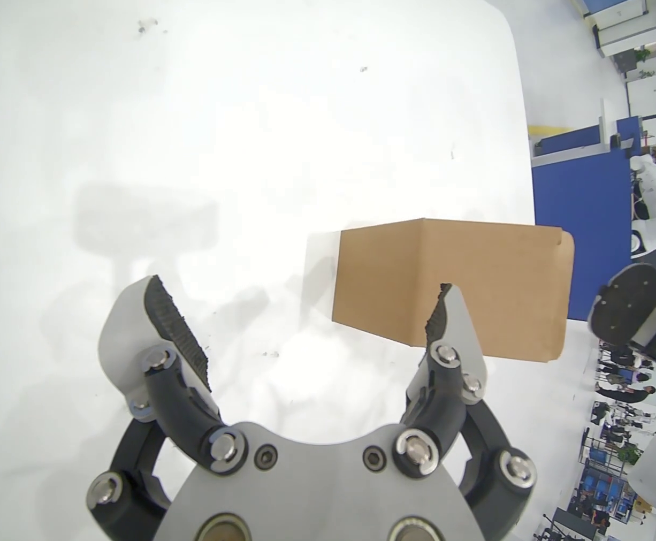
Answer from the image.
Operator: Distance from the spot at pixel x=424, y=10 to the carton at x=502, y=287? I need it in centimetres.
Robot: Approximately 34.1 centimetres.
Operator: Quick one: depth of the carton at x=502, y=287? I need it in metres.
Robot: About 0.147 metres.
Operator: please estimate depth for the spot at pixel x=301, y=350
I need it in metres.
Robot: About 0.205 metres.
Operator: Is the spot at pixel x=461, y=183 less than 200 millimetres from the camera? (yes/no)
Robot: no
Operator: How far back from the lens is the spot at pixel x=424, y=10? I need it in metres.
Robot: It's roughly 0.288 metres from the lens.
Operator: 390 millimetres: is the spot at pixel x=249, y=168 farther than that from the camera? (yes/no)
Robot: no
